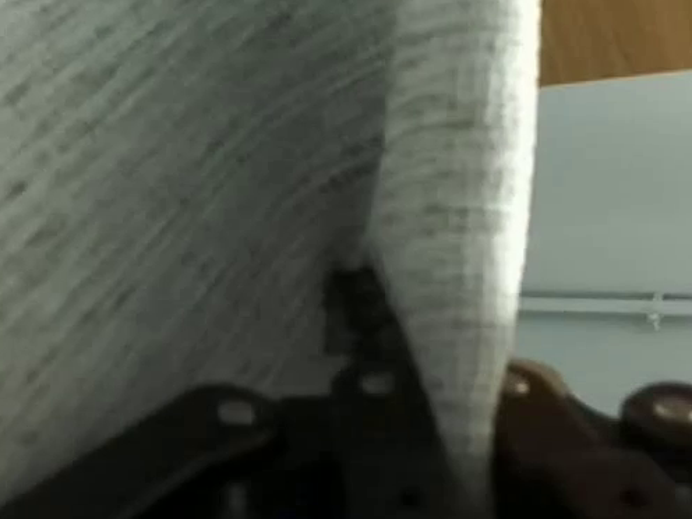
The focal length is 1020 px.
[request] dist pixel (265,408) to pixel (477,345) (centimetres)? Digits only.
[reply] 2.8
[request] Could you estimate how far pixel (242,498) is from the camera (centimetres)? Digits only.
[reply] 12.0
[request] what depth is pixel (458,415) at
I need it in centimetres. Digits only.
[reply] 13.0
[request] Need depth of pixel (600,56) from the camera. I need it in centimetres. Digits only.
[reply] 86.4
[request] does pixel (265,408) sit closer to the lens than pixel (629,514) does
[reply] no
